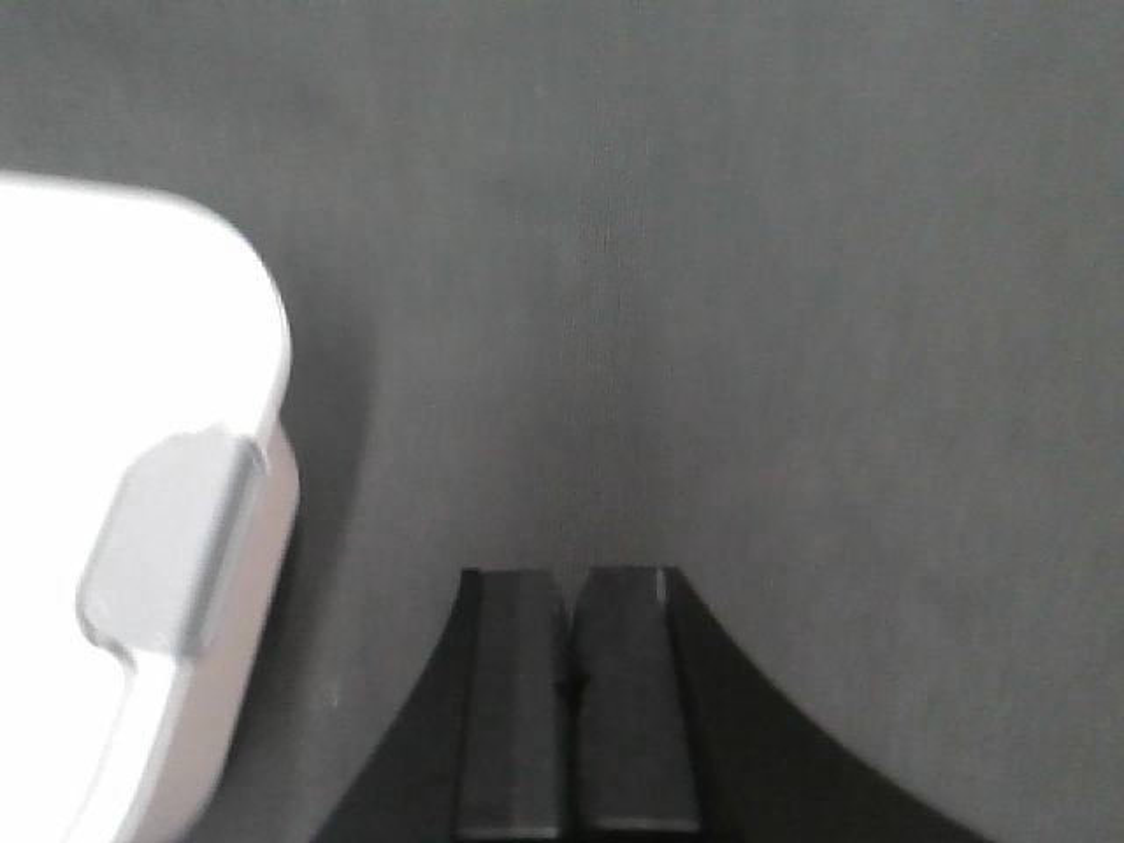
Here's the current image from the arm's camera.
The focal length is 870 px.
Question: If a horizontal line swept down the image from its top edge, which would it touch first, the grey latch or the lid?
Answer: the lid

Question: Zoomed in at the top of this image and scrolling down, which of the lid or the grey latch comes into view first?
Answer: the lid

